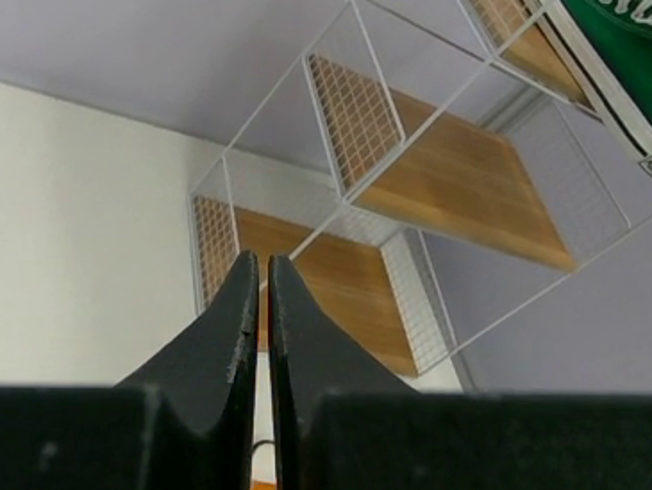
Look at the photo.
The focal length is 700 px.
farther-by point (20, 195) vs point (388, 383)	58.3 cm.
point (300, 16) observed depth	80.0 cm.
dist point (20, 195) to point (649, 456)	71.2 cm.
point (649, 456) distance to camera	3.5 cm.
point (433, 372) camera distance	92.0 cm.
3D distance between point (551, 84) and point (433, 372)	49.7 cm.
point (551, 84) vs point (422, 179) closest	Point (551, 84).
